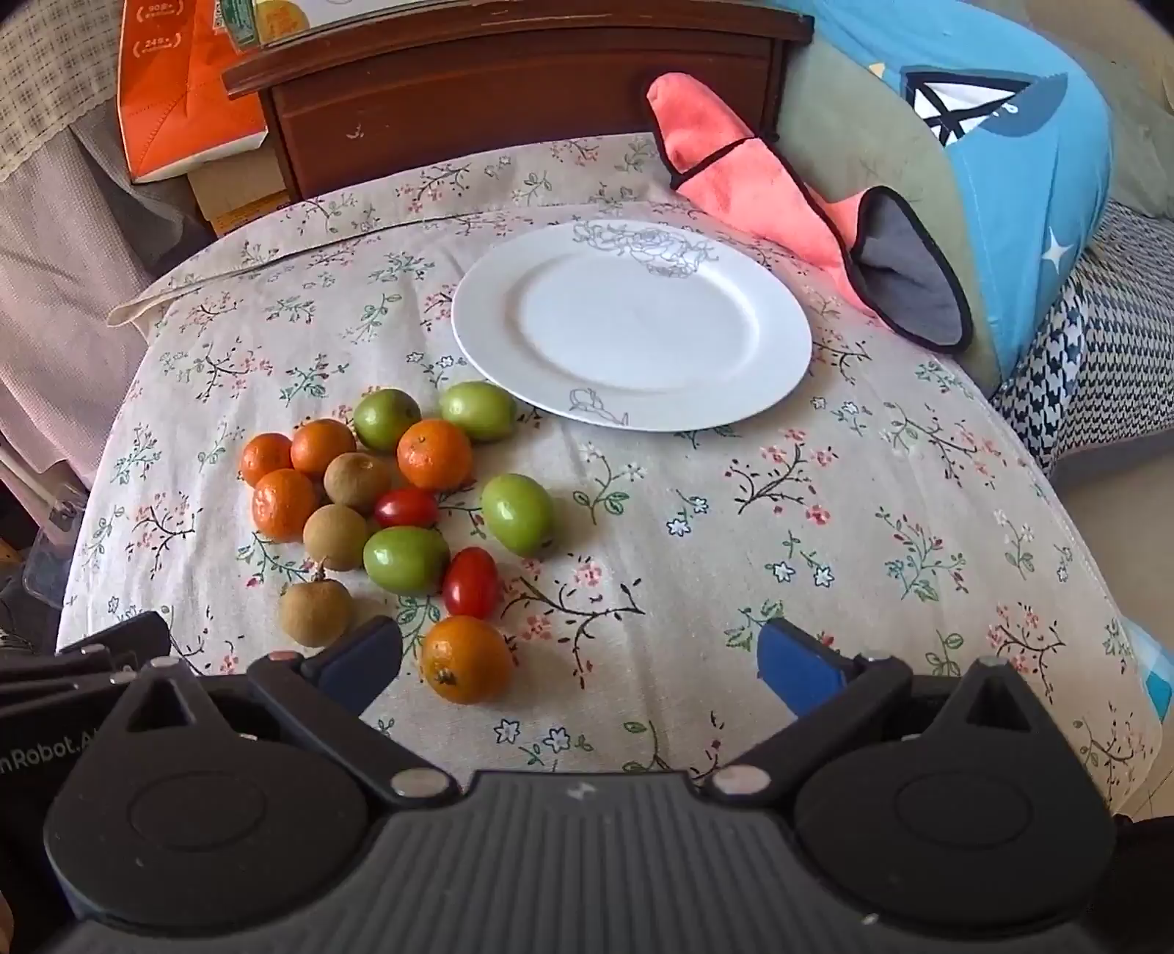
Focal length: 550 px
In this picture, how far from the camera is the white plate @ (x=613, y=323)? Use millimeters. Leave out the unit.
300
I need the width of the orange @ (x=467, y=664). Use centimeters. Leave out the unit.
3.2
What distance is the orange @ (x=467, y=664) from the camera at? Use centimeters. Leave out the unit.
17.0
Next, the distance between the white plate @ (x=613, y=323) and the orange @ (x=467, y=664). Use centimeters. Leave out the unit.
20.8
